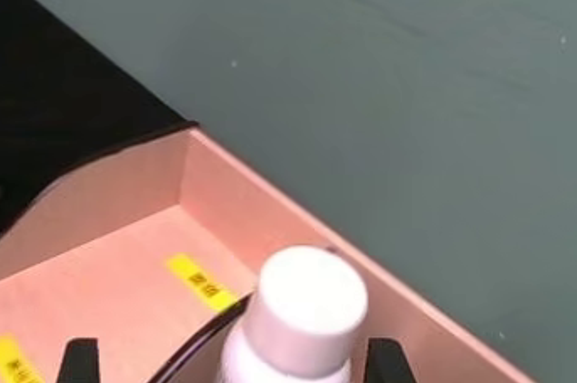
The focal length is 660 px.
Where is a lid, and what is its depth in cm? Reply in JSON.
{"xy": [305, 314], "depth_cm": 19.7}
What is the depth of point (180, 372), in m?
0.259
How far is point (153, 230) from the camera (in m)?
0.374
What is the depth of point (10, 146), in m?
0.562
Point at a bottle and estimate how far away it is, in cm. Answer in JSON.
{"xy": [283, 373], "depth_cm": 20.5}
